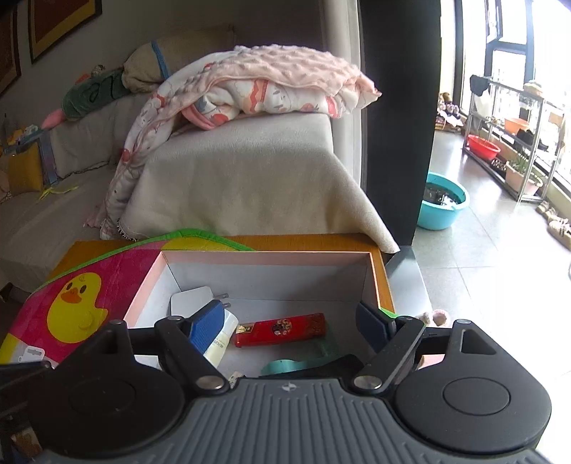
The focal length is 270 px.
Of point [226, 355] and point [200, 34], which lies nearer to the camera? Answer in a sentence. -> Point [226, 355] is in front.
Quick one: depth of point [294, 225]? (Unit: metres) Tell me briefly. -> Maybe 0.350 m.
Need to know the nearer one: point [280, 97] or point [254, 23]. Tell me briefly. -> point [280, 97]
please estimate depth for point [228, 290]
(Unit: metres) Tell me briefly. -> 0.260 m or so.
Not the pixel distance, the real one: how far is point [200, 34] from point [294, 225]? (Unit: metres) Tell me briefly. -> Somewhere around 0.861 m.
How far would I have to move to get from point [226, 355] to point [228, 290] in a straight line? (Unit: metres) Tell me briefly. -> Around 0.067 m, point to point.
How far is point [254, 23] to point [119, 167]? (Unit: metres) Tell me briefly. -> About 0.737 m, straight-line.
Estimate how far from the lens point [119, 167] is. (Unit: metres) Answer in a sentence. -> The camera is 0.397 m from point [119, 167].
